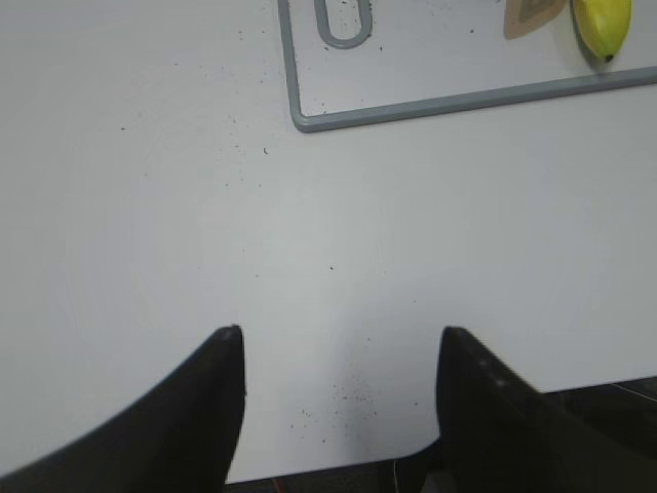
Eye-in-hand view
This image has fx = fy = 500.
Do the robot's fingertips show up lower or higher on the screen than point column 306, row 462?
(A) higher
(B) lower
A
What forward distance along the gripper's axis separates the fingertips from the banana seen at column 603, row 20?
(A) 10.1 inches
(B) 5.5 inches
A
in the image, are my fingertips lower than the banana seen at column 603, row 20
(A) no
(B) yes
B
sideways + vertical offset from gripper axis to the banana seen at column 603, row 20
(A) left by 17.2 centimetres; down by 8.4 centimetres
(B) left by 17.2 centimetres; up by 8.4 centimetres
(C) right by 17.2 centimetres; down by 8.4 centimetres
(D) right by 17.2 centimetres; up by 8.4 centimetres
D
